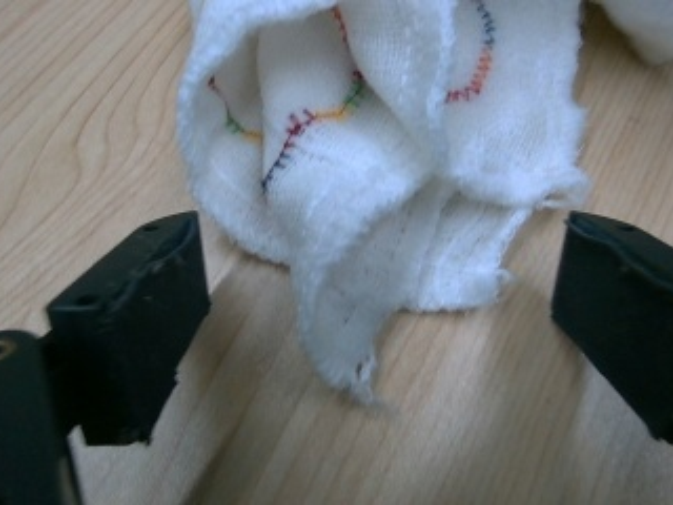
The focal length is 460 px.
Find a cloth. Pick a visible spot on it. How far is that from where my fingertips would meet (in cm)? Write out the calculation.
Where the fingertips would meet: at (390, 260), depth ≈ 11.2 cm
Cloth: at (381, 118), depth ≈ 8.8 cm
Forward = object depth − fingertip depth = 8.8 − 11.2 = -2.4 cm
Right of the fingertips ≈ -0.4 cm
Down from the fingertips ≈ -2.8 cm
Total distance = √(forward² + right² + down²) = √((-2.4)² + (-0.4)² + (-2.8)²) = 3.7 cm
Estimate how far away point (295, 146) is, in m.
0.090
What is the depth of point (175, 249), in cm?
7.7
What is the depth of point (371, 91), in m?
0.090
